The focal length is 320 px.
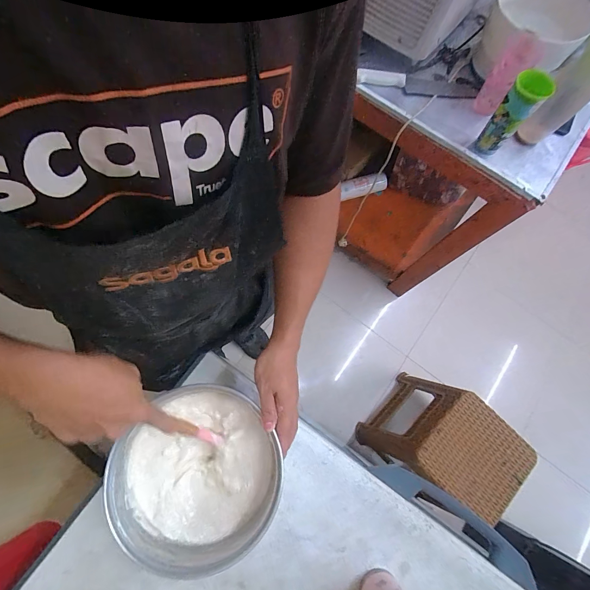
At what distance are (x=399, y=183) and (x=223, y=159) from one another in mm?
1510

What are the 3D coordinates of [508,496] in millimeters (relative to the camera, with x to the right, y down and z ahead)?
(588, 557, 874)

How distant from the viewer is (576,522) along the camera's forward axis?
1.305 meters

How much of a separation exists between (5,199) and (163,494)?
1.529 ft

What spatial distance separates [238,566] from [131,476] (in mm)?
227

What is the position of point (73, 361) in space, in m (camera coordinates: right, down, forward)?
(-0.213, 0.064, 0.305)

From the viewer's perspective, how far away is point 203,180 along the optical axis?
0.773ft

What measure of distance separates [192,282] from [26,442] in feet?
3.829

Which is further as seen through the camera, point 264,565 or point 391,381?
point 391,381

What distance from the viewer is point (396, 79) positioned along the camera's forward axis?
822 millimetres

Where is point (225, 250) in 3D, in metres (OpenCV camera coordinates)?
(-0.068, -0.043, 0.307)

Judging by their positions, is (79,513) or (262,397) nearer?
(262,397)

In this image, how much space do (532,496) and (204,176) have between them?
1.971m

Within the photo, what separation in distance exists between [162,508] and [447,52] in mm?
1240

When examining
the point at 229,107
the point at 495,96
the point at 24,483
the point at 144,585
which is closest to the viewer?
the point at 229,107

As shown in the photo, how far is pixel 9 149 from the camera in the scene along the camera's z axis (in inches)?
6.38

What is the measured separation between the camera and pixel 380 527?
0.533 meters

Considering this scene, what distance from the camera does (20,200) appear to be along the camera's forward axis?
0.183 metres

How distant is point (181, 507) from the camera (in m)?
0.478

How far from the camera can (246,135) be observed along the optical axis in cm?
22.9

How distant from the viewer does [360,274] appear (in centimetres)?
176.1

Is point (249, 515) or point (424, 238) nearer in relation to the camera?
point (249, 515)

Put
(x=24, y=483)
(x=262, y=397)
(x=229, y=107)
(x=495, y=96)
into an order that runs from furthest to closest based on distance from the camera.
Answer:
(x=24, y=483), (x=495, y=96), (x=262, y=397), (x=229, y=107)
